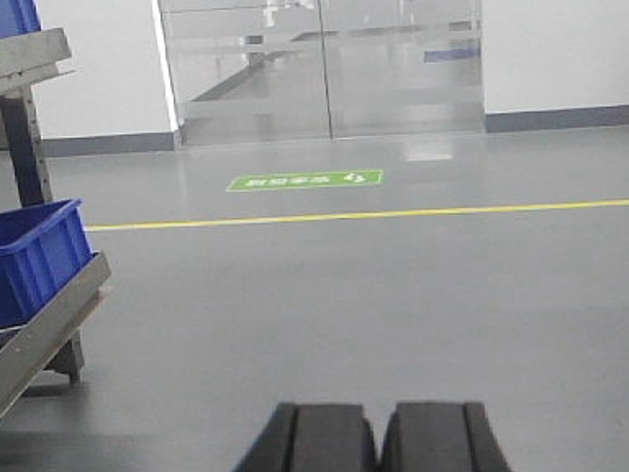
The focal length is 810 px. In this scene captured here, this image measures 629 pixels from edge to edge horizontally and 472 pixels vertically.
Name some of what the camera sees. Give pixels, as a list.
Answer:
- glass door (310, 0)

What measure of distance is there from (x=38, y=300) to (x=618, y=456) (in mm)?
1232

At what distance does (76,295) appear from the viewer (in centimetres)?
185.9

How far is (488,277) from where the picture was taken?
2.495 m

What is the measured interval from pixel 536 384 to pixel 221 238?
1.555 metres

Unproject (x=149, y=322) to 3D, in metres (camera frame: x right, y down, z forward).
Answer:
(-0.487, 0.256, 2.447)

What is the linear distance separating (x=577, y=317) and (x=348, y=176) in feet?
5.828

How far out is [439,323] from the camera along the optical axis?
2.229 metres

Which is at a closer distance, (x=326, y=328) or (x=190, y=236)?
(x=326, y=328)

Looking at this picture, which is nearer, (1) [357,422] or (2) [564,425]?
(1) [357,422]

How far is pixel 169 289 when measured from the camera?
267.5 cm

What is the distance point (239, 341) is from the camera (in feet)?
7.417

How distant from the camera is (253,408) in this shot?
1.922m

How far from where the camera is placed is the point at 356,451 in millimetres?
107

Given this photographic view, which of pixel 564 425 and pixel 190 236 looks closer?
pixel 564 425

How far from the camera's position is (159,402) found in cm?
200.4

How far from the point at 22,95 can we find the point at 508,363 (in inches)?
53.12

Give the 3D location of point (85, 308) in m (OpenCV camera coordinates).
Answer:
(-0.520, 0.167, 1.896)
